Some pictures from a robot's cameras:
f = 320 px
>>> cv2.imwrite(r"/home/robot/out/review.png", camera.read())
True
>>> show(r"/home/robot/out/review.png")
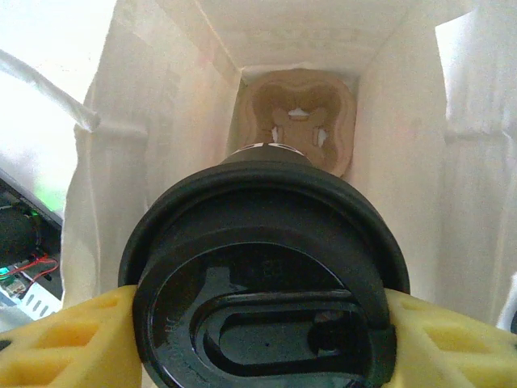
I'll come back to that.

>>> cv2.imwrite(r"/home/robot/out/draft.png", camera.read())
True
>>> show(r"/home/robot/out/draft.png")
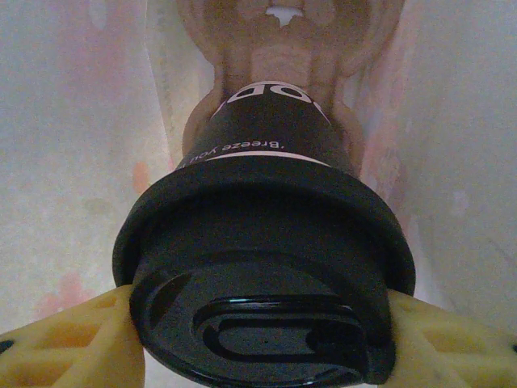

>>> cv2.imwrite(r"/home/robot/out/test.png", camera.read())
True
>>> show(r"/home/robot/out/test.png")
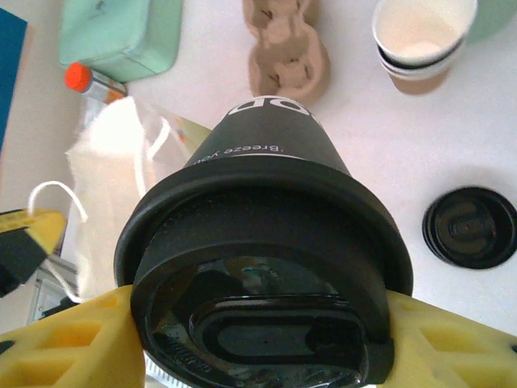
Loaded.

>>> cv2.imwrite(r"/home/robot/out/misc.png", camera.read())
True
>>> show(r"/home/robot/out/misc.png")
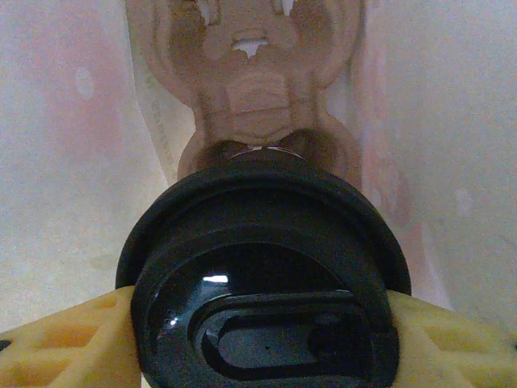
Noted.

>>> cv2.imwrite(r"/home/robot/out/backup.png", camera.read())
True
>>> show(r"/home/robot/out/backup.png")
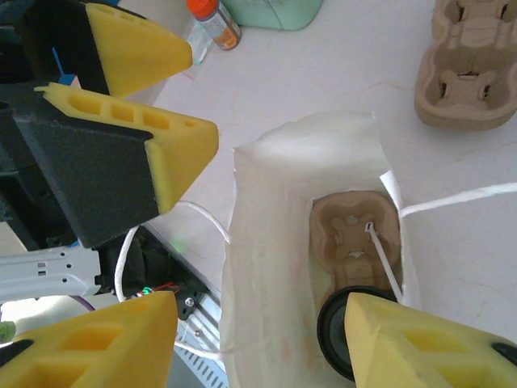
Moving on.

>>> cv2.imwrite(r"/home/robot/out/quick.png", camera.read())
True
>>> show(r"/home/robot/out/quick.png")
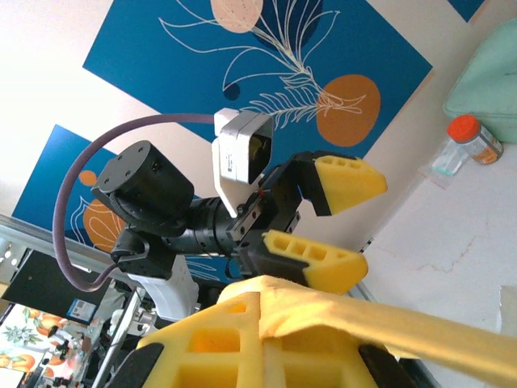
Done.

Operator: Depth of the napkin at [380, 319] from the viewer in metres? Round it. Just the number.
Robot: 0.07
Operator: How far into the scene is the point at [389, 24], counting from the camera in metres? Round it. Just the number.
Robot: 0.66
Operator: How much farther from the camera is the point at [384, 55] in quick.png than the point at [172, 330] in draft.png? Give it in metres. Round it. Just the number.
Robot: 0.60
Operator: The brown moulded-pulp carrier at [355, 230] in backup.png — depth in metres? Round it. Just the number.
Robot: 0.44
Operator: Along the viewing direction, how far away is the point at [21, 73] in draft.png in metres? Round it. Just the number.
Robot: 0.21
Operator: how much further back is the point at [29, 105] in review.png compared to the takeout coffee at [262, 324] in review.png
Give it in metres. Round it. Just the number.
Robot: 0.28
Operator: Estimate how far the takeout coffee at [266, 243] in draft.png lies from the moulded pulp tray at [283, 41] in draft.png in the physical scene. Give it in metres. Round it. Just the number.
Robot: 0.14
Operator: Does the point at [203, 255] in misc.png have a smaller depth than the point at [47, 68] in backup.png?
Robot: yes
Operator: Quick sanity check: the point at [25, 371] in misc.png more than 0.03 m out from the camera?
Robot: yes
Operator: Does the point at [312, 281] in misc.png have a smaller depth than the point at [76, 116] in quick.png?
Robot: yes
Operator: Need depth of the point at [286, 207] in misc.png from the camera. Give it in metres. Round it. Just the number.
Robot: 0.08
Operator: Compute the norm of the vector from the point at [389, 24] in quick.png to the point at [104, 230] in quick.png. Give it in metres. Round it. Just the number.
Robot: 0.76
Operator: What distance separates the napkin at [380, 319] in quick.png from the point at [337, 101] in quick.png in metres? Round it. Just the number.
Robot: 0.69
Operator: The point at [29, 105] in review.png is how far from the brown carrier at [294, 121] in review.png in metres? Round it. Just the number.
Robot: 0.30
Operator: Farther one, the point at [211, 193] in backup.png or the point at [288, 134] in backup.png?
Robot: point at [211, 193] in backup.png
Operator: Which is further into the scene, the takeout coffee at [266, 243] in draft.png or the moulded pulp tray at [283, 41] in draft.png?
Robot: moulded pulp tray
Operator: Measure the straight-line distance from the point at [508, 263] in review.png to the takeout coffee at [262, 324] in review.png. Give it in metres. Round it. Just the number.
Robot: 0.09
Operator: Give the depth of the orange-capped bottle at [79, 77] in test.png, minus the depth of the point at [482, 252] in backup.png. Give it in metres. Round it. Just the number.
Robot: 0.21
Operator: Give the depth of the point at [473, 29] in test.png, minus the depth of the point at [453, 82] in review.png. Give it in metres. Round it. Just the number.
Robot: 0.27
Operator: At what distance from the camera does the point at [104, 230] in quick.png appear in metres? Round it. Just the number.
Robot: 0.72
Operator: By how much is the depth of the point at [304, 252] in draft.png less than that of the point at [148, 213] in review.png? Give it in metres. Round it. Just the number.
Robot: 0.02
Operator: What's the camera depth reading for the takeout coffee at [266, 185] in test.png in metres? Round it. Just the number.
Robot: 0.08
